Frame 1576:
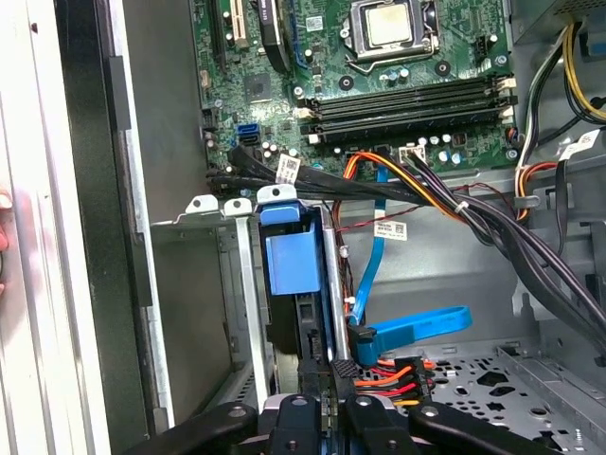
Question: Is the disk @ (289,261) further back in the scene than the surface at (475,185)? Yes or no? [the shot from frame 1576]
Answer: no

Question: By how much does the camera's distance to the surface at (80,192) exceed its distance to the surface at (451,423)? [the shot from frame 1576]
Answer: approx. 0.061 meters

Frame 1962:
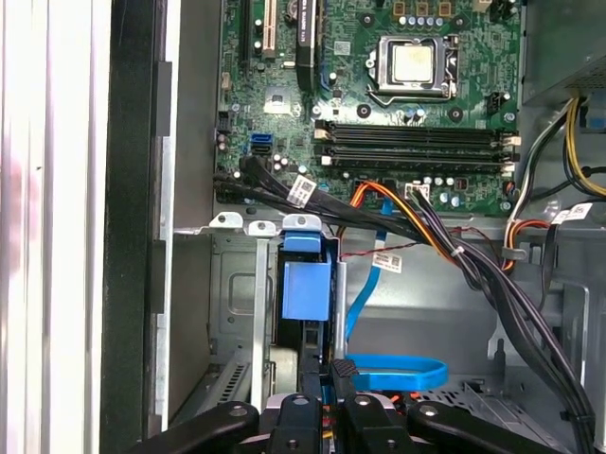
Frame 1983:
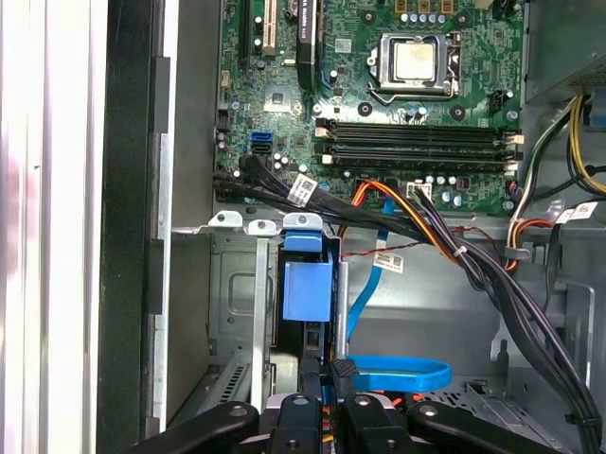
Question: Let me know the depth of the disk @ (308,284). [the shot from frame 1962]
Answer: approx. 0.171 meters

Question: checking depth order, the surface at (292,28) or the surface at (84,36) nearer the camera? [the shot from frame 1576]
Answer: the surface at (84,36)

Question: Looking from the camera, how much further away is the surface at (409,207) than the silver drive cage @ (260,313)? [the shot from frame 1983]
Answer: approx. 0.085 meters

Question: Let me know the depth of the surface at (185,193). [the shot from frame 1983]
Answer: approx. 0.233 meters

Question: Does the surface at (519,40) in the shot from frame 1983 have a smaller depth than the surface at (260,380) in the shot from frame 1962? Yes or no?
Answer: no

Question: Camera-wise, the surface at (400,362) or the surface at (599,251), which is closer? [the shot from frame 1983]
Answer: the surface at (400,362)

